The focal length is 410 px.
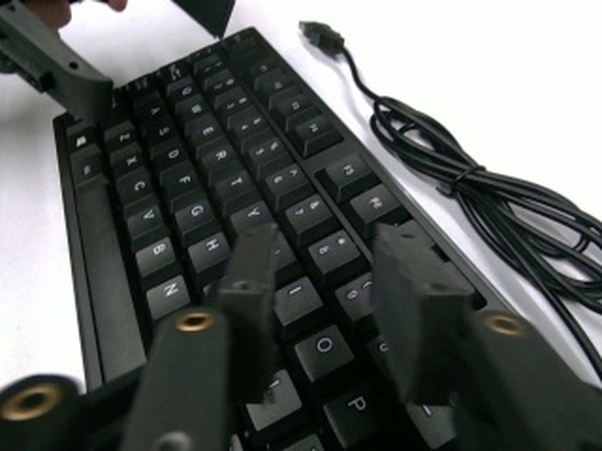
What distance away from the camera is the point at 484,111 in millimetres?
197

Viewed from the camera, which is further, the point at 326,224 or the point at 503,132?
the point at 503,132

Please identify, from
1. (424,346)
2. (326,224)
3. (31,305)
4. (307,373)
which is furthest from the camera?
(31,305)

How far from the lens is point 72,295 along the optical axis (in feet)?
0.552

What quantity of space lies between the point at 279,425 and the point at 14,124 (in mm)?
252

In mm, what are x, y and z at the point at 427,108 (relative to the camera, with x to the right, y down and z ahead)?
(62, -58, 204)

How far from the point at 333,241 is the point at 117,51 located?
23.5 centimetres

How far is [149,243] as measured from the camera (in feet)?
0.511

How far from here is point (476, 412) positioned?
2.48 inches

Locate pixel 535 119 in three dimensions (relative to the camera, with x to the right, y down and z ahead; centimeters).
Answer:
(10.6, -4.8, 18.8)

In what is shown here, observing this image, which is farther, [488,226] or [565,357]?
[488,226]

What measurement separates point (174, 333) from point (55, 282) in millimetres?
142

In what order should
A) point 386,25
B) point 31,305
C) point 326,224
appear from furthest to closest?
point 386,25
point 31,305
point 326,224

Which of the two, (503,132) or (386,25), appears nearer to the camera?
(503,132)

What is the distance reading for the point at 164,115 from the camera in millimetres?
203

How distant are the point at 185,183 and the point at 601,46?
0.705 feet

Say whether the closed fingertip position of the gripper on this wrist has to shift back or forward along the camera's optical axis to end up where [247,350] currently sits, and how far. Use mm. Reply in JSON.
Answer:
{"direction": "back", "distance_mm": 43}

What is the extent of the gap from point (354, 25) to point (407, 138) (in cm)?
12.1

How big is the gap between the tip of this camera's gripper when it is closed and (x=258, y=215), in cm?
4.7

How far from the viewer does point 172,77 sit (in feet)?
0.724

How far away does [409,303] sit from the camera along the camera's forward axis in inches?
2.91

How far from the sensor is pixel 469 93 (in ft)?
0.675

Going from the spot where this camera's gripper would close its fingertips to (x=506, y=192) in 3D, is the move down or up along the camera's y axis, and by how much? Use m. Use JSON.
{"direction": "up", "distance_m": 0.019}

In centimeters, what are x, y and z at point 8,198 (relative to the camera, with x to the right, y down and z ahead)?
(-15.6, -1.5, 21.0)

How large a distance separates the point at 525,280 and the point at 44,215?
21.5 centimetres

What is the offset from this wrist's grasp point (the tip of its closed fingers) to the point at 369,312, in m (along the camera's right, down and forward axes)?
(0.016, 0.020, 0.011)

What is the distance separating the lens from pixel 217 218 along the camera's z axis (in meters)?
0.160
